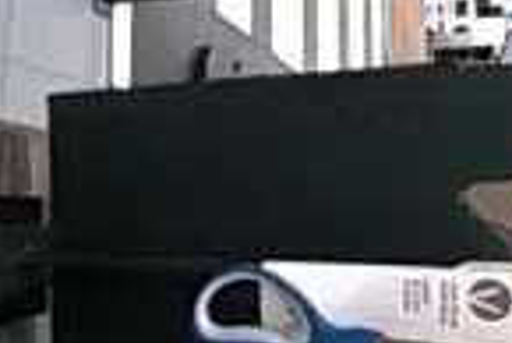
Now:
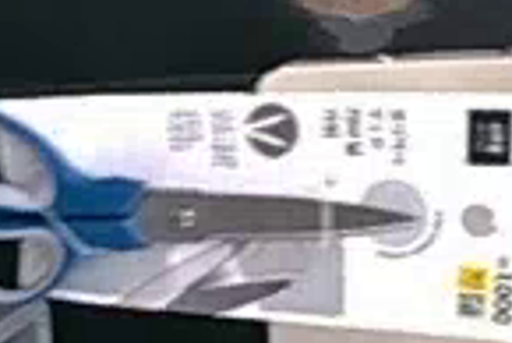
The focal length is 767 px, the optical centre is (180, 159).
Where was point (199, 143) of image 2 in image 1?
[427, 306]
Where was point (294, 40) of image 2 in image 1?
[472, 244]
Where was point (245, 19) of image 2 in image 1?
[429, 224]
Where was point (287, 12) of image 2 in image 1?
[468, 221]
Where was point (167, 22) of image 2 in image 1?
[362, 222]
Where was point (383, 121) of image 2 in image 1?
out of view
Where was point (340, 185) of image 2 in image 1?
out of view
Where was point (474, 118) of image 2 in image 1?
out of view
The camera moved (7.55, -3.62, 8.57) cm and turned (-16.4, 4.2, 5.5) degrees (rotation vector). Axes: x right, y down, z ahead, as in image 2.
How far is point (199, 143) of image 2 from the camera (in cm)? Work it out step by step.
Same point in image 1: (427, 306)
Lens distortion: small
Corrected for the turn = (427, 306) rotated by (16.4, -4.2, -5.5) degrees = (366, 63)
Disparity in x = 366 − 199 = 167 px
Pixels from centre = 366 − 180 = 186 px
Depth = (focal length × move right − pixels from centre × move ahead) ÷ disparity = (767 × 7.55 − 186 × 8.57) ÷ 167 = (5790.85 − 1594.02) ÷ 167 = 4196.83 ÷ 167 = 25.1 cm
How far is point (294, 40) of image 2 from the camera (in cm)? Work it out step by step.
Same point in image 1: (472, 244)
Lens distortion: small
Corrected for the turn = (472, 244) rotated by (16.4, -4.2, -5.5) degrees = (409, -2)
Disparity in x = 409 − 294 = 115 px
Pixels from centre = 409 − 180 = 229 px
Depth = (focal length × move right − pixels from centre × move ahead) ÷ disparity = (767 × 7.55 − 229 × 8.57) ÷ 115 = (5790.85 − 1962.53) ÷ 115 = 3828.32 ÷ 115 = 33.3 cm
